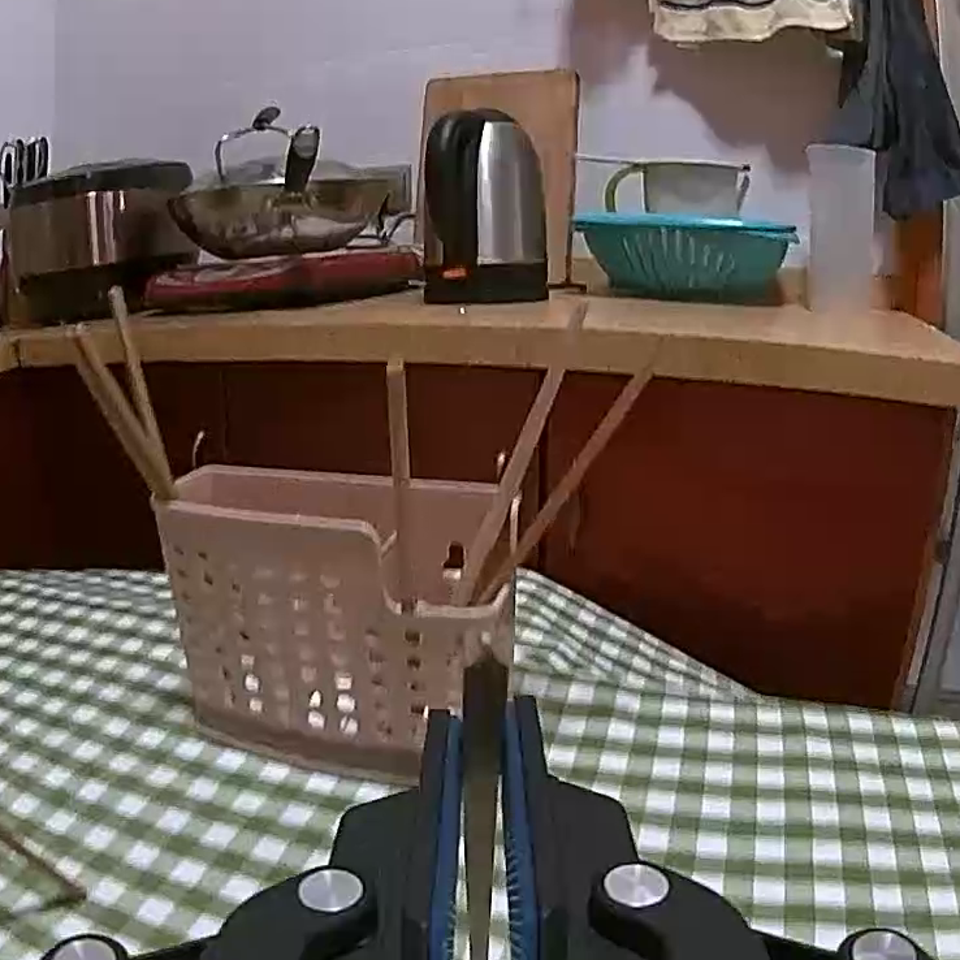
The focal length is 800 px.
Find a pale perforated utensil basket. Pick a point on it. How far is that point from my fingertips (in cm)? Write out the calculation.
Where the fingertips would meet: at (484, 755), depth ≈ 12.9 cm
Pale perforated utensil basket: at (301, 647), depth ≈ 39.0 cm
Forward = object depth - fingertip depth = 39.0 - 12.9 = 26.1 cm
Right of the fingertips ≈ -8.9 cm
Down from the fingertips ≈ 1.9 cm
Distance = √(forward² + right² + down²) = √(26.1² + (-8.9)² + 1.9²) = 27.6 cm
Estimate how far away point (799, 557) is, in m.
0.69
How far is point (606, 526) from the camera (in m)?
0.75
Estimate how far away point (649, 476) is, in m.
0.71
